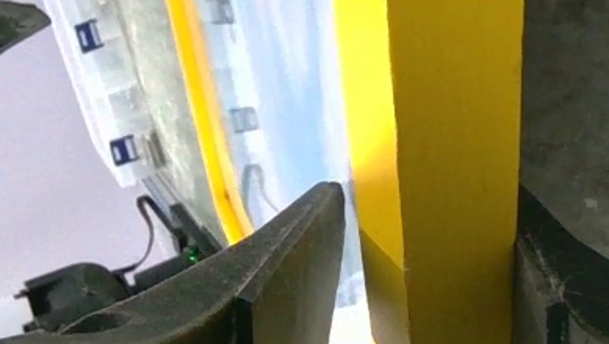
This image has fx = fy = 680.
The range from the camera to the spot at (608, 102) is 14.8 centimetres.
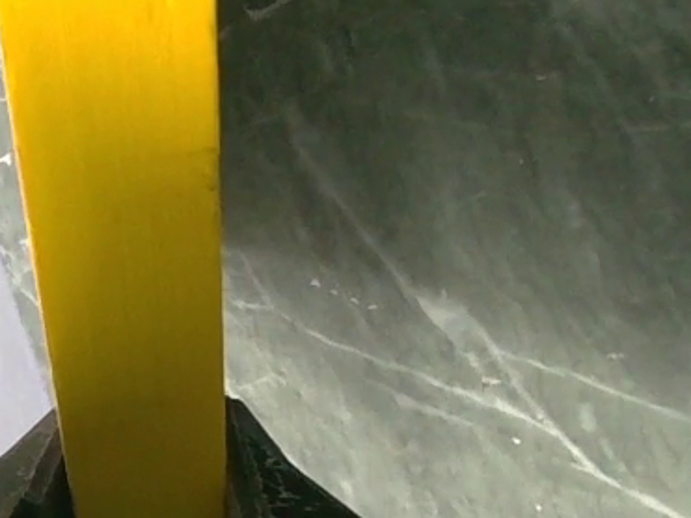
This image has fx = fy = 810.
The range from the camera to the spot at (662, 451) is 23.0 centimetres.
